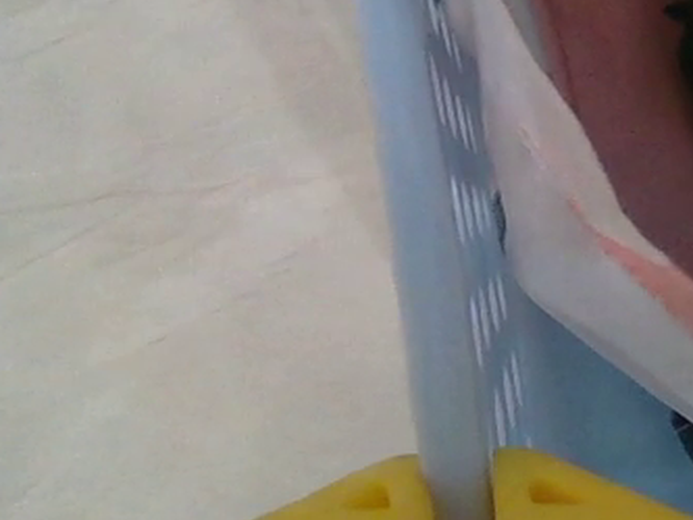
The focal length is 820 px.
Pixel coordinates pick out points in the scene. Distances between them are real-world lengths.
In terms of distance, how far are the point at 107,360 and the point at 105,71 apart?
6.3 centimetres

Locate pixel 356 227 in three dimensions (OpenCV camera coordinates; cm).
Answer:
(0.2, -0.7, 17.0)

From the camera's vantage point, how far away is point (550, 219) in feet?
0.351

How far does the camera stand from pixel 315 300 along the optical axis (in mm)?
173

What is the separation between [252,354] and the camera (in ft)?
0.581

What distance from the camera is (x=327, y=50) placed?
0.556 feet

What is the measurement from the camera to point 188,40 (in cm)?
17.7

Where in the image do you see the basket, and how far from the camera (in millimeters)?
[398,105], 84 millimeters

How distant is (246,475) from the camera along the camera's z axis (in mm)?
179

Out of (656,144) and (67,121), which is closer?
(656,144)

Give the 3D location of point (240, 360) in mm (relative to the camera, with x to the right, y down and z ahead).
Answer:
(-22, 21, 178)

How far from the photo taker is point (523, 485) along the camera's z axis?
0.266 feet

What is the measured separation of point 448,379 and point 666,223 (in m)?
0.084

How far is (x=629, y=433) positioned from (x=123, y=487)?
0.351 ft

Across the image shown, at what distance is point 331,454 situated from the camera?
0.571 feet

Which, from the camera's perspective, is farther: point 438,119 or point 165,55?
point 165,55

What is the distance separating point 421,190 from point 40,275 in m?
0.129
